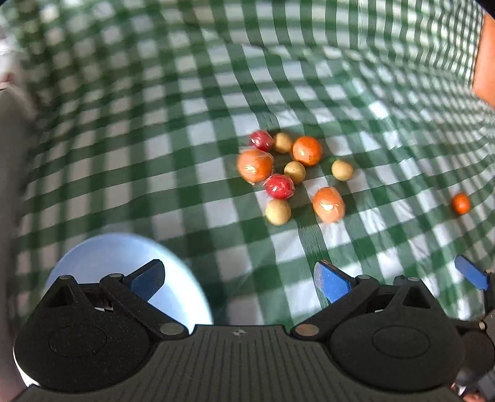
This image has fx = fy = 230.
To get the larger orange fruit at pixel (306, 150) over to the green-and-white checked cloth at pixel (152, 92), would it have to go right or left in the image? left
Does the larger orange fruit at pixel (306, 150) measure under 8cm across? yep
